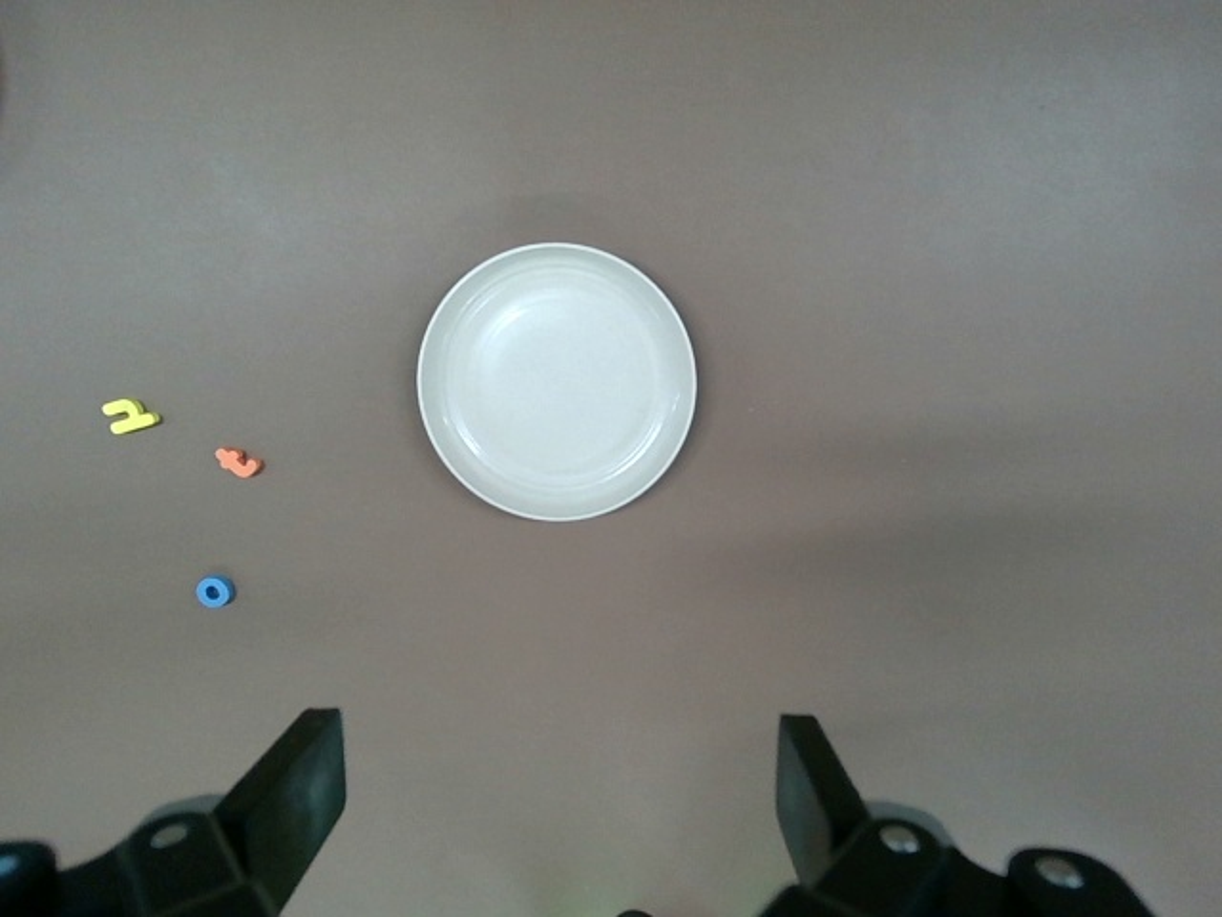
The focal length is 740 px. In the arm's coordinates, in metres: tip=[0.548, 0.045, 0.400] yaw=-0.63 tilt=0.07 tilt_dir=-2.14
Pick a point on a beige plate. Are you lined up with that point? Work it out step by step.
Beige plate: at (556, 383)
Where the gripper would land: (593, 440)
Offset right in the image ≈ -0.026 m
Offset up in the image ≈ 0.044 m
Image right, in the arm's axes = (cos(yaw), sin(yaw)) = (cos(-0.63), sin(-0.63)) = (0.808, -0.589)
Image up, in the arm's axes = (-sin(yaw), cos(yaw)) = (0.589, 0.808)
Move = offset right · image right + offset up · image up = -0.026 · (0.808, -0.589) + 0.044 · (0.589, 0.808) = (0.005, 0.051) m
Goal = tip + move = (0.548, 0.045) + (0.005, 0.051) = (0.553, 0.096) m
Length of the move = √(0.005² + 0.051²) = 0.051 m
Lined up (within 0.02 m)? 0.051 ≥ 0.02, so no
